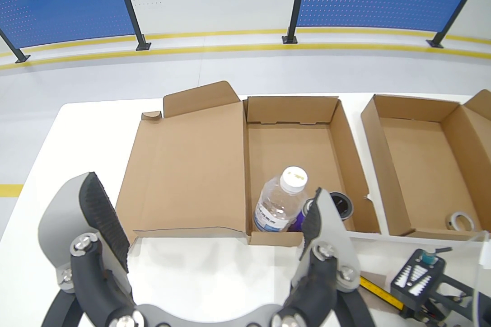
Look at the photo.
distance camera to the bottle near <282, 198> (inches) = 11.3
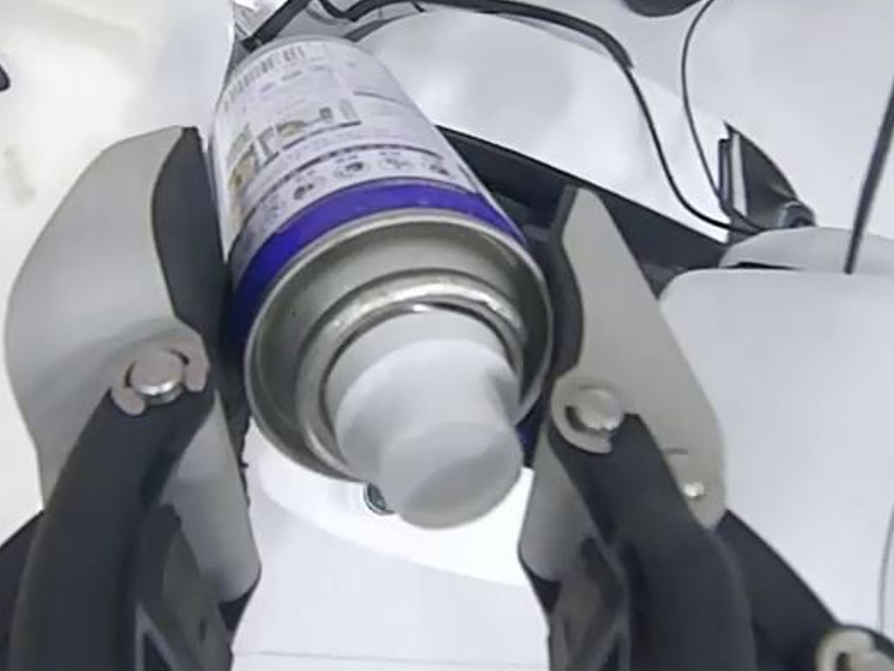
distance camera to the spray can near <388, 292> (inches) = 4.2
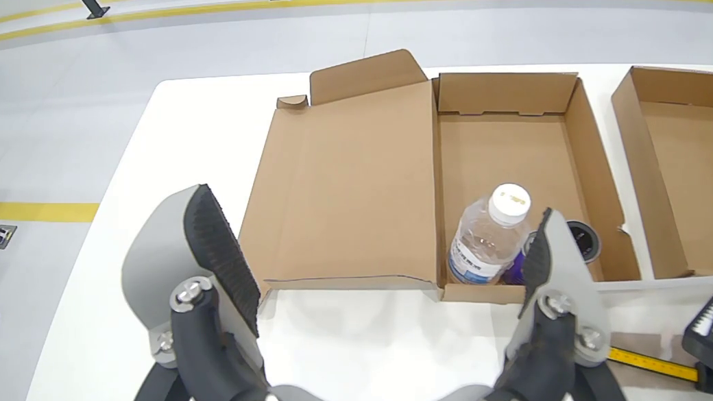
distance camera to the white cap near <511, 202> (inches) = 10.3
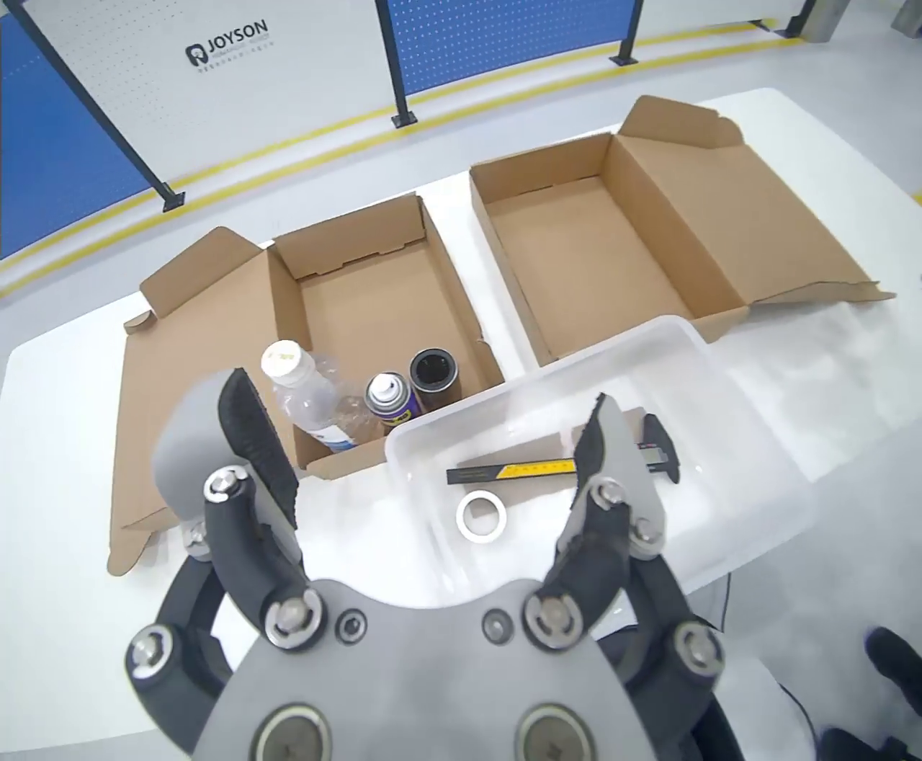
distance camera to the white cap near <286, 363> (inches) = 9.4
